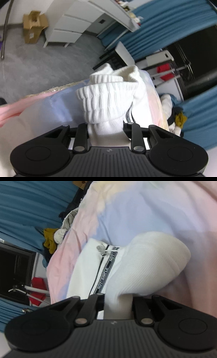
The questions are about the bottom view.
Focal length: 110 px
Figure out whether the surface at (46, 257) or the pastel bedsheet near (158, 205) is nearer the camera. The pastel bedsheet near (158, 205)
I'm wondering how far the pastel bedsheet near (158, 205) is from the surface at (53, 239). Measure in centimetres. 106 centimetres
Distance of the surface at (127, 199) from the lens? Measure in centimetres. 22 centimetres
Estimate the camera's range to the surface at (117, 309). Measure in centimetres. 8 centimetres
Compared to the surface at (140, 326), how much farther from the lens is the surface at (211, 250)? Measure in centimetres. 3 centimetres
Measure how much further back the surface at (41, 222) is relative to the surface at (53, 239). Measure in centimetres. 15 centimetres
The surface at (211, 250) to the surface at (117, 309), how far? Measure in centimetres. 11 centimetres
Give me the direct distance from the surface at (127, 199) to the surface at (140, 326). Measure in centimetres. 26 centimetres
